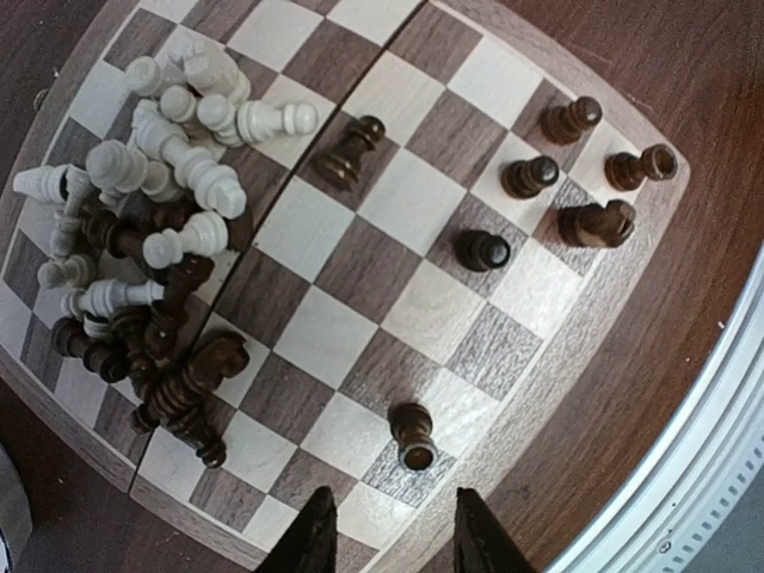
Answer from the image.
> Need to align with the white pawn seen at [203, 238]: what's my horizontal and vertical correction?
a. left 2.5 in, down 2.2 in b. left 2.5 in, up 2.2 in c. right 2.5 in, up 2.2 in d. right 2.5 in, down 2.2 in
b
> How big a vertical shift, in the gripper's own frame, aims the gripper at the dark pawn seen at [338, 166]?
a. down 2.9 in b. up 2.9 in
b
> Is the dark pawn seen at [338, 166] still farther away than 1 in along the line the tool tip is pointing?
a. No b. Yes
b
> By how much, and which way, is the dark pawn seen at [338, 166] off to the side of the gripper?
a. right 0.8 in b. left 0.8 in
b
